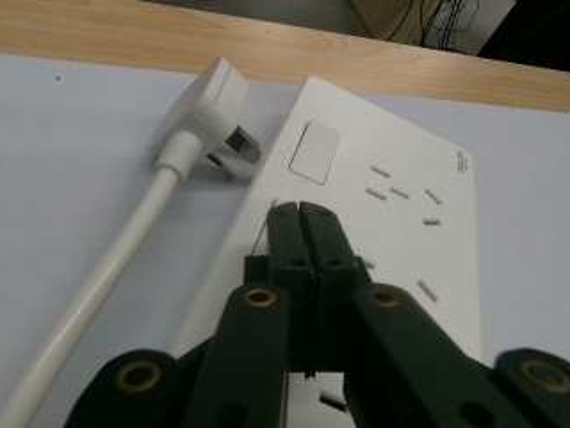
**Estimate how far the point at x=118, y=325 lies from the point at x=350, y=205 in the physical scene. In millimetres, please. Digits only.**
85

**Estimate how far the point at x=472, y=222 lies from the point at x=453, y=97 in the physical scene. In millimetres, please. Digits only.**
197

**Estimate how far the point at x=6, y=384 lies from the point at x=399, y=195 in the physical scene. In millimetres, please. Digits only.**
137

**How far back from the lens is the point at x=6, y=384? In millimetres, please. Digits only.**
93

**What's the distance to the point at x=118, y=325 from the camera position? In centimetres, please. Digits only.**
11.2

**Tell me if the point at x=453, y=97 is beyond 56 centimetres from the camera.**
no

